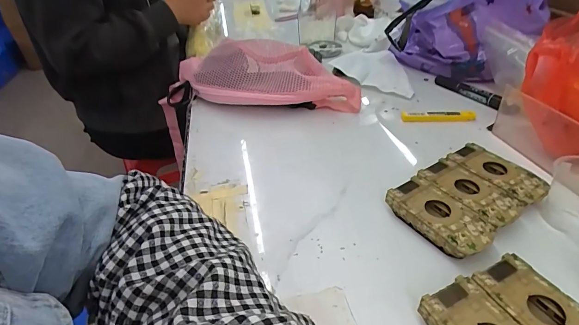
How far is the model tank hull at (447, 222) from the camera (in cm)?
34.1
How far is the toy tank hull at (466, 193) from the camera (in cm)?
36.5
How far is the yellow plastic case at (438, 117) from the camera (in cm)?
50.6
